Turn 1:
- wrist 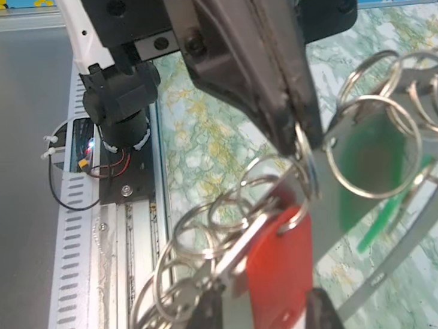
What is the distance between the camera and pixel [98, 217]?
Roughly 55.3 cm
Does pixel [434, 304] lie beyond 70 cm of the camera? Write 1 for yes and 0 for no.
0
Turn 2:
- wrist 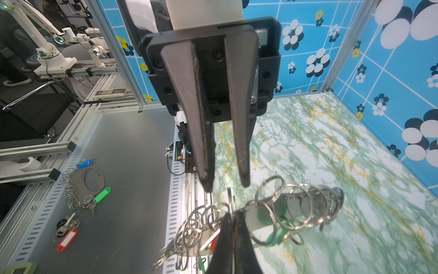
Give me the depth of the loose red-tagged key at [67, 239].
Roughly 40.7 cm
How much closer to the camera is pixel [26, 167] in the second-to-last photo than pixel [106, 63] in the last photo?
39.5 cm
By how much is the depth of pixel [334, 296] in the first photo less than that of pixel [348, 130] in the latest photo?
17.6 cm
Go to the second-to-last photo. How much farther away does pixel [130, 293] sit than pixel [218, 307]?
Roughly 41.7 cm
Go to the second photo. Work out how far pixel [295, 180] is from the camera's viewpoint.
Roughly 52.7 cm
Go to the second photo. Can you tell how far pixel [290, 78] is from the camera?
Roughly 83.9 cm
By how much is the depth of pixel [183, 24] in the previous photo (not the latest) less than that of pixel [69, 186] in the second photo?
36.0 cm
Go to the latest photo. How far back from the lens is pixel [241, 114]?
Roughly 8.2 cm
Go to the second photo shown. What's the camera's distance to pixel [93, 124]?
Roughly 67.8 cm
